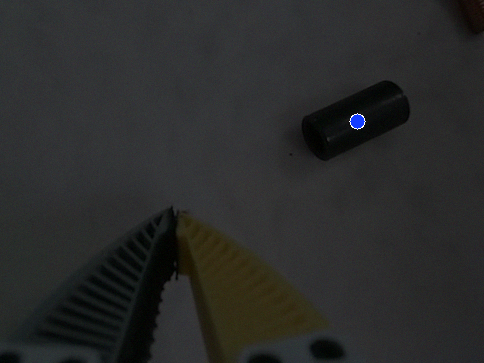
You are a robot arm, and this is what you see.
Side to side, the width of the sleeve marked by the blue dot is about 0.7 inches.
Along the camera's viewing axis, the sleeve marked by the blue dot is 5.7 inches out.
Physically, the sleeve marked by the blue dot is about 1.6 inches in length.
